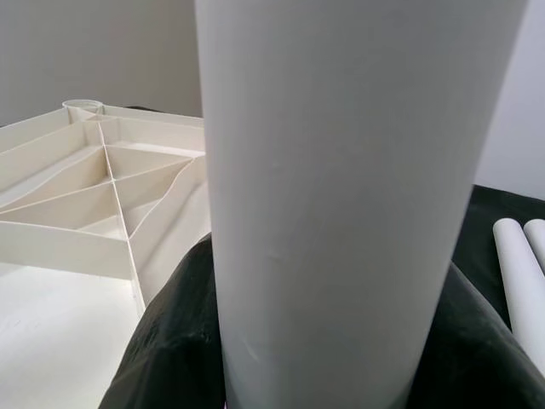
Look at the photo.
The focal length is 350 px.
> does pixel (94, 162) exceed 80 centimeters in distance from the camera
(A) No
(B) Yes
A
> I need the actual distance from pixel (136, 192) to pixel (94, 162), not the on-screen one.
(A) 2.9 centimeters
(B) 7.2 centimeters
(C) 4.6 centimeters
B
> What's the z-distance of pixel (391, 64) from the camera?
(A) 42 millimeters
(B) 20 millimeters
A
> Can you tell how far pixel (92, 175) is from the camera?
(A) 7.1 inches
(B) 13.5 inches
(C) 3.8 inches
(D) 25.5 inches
B
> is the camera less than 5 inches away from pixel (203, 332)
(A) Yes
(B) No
A
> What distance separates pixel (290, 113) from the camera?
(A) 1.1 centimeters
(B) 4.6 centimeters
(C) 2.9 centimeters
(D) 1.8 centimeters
B
